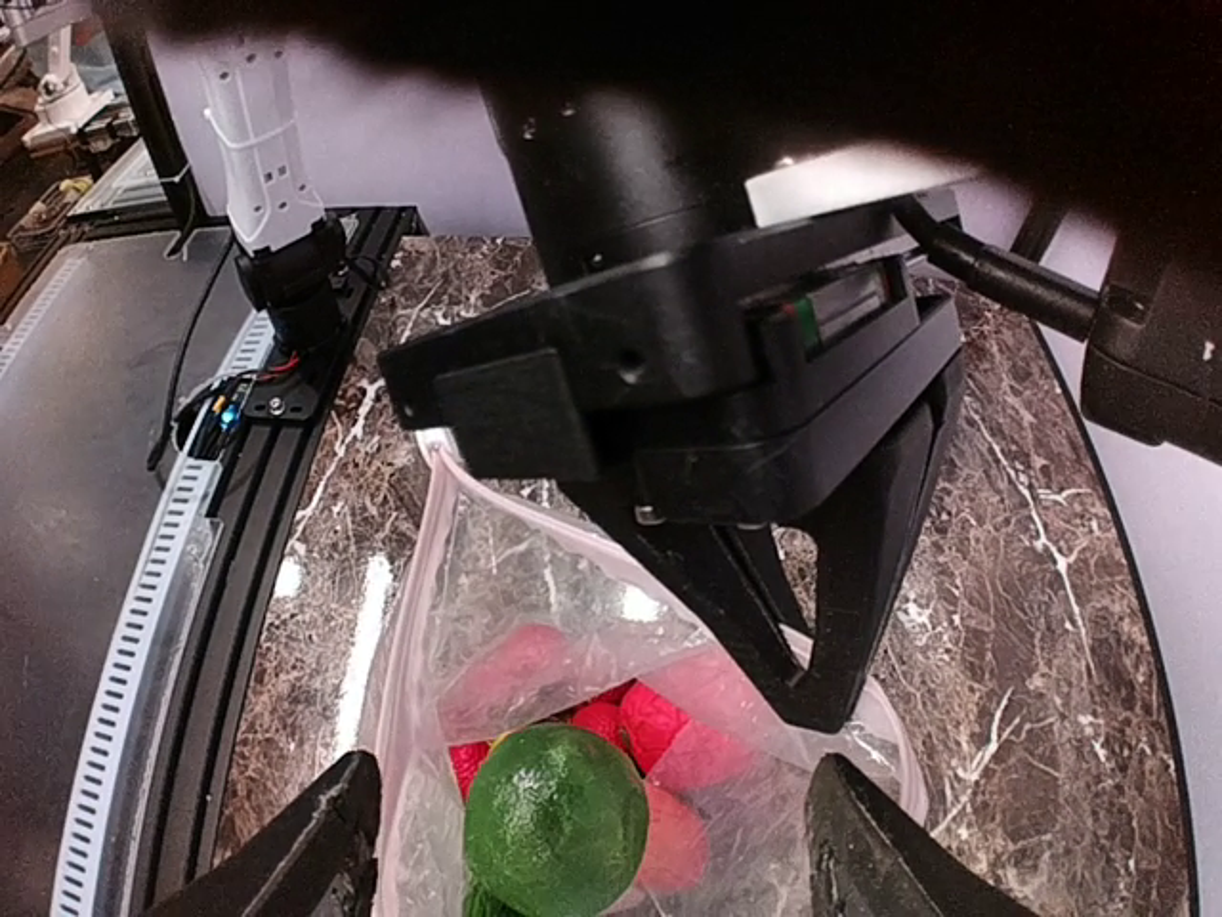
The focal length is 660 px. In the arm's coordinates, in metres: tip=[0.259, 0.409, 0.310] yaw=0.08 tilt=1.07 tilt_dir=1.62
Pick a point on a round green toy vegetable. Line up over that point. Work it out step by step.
Round green toy vegetable: at (558, 807)
Going straight down, the gripper lands at: (579, 828)
Offset right in the picture ≈ -0.006 m
Offset up in the picture ≈ 0.007 m
Picture right, in the arm's axes = (cos(yaw), sin(yaw)) = (cos(0.08), sin(0.08)) = (0.997, 0.080)
Picture up, in the arm's axes = (-sin(yaw), cos(yaw)) = (-0.080, 0.997)
Move = offset right × picture right + offset up × picture up = -0.006 × (0.997, 0.080) + 0.007 × (-0.080, 0.997) = (-0.007, 0.006) m
New position = tip + move = (0.259, 0.409) + (-0.007, 0.006) = (0.252, 0.415) m
Distance to move = √((-0.007)² + 0.006²) = 0.009 m
Already lined up (within 0.02 m)? 0.009 < 0.02, so yes
